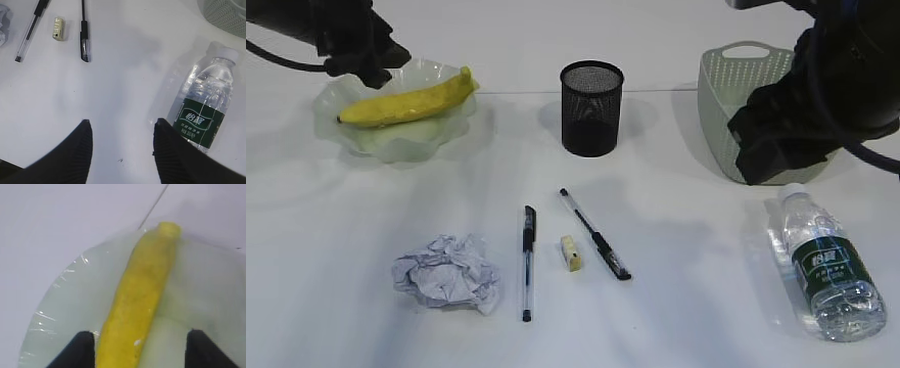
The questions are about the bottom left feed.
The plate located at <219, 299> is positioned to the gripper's right.
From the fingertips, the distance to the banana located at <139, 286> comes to 15 centimeters.
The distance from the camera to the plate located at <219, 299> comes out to 28 centimeters.
